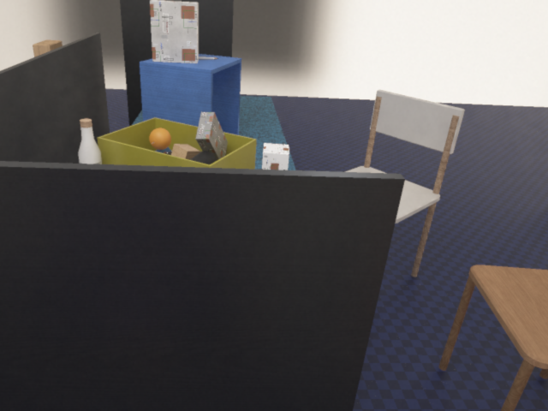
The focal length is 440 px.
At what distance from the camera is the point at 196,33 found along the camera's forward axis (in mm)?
1509

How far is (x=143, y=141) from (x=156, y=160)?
0.281 meters

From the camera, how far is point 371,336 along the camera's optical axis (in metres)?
1.857

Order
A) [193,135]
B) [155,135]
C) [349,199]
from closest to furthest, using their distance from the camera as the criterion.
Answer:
[349,199] → [155,135] → [193,135]

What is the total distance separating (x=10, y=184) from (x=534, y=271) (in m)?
1.574

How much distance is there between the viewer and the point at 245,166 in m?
1.303

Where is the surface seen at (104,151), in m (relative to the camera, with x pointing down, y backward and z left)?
(-0.156, -1.252, 0.486)

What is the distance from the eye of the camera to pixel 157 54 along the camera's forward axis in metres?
1.528

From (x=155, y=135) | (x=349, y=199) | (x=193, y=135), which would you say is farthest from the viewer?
(x=193, y=135)

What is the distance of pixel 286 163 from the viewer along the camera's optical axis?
3.854 feet

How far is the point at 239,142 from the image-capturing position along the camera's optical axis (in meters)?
1.352

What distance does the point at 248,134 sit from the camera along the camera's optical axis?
75.51 inches

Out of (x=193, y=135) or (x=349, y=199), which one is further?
(x=193, y=135)

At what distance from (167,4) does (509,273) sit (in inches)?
56.95

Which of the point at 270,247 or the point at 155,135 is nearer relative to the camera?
the point at 270,247

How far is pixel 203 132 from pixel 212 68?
40.7 cm

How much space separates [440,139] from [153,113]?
1.231 metres

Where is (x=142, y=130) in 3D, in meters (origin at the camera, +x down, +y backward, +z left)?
(-0.241, -1.409, 0.424)

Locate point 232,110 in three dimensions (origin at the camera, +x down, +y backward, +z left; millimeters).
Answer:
(-385, -1802, 170)

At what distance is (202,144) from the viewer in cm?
121.1

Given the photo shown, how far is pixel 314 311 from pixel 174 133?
89.5 cm

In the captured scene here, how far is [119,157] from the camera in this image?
4.060 ft

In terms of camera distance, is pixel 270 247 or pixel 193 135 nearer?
pixel 270 247
